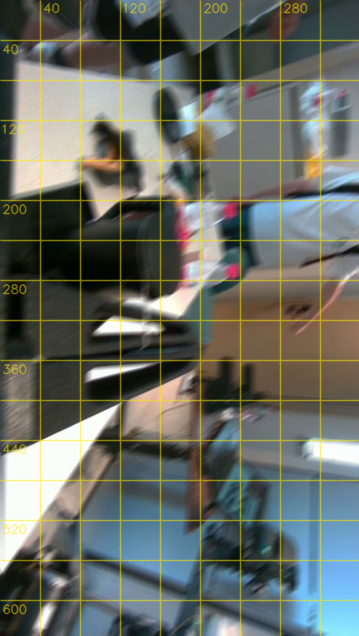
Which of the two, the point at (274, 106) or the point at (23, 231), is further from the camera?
the point at (274, 106)
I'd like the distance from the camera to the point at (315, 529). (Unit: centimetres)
roughly 130 cm
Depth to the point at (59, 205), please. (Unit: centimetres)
roughly 53 cm
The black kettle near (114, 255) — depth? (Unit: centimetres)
roughly 43 cm
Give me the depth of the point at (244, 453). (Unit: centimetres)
roughly 169 cm
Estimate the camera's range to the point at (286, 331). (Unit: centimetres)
roughly 248 cm
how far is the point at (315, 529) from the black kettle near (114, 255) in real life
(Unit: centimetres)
roughly 143 cm
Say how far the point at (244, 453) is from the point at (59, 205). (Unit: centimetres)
roughly 157 cm
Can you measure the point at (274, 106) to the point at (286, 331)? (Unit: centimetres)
roughly 150 cm
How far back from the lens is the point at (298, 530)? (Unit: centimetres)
roughly 130 cm
